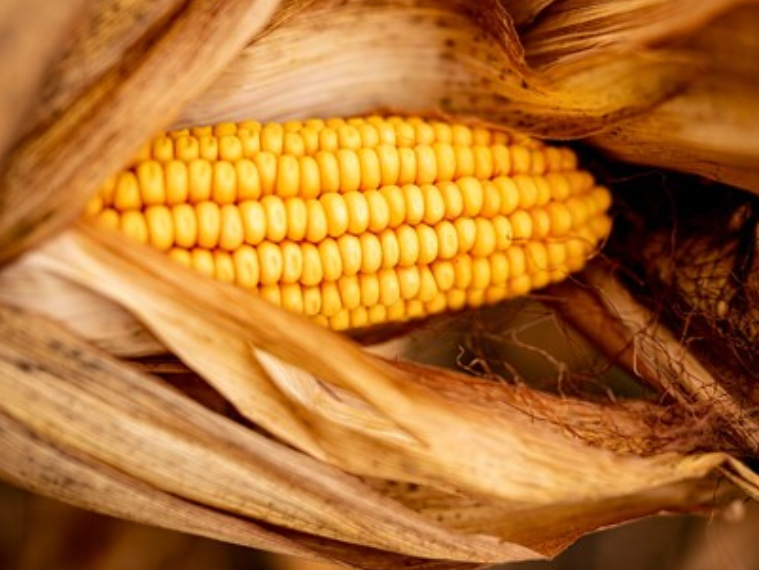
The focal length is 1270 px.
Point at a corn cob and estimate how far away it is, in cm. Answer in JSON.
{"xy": [360, 213], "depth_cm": 28.2}
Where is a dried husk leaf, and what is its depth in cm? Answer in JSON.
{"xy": [362, 383], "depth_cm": 26.9}
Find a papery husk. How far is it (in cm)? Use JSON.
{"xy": [258, 468], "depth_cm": 26.7}
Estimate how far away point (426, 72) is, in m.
0.306
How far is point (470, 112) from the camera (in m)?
0.309
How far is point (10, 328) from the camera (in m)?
0.251
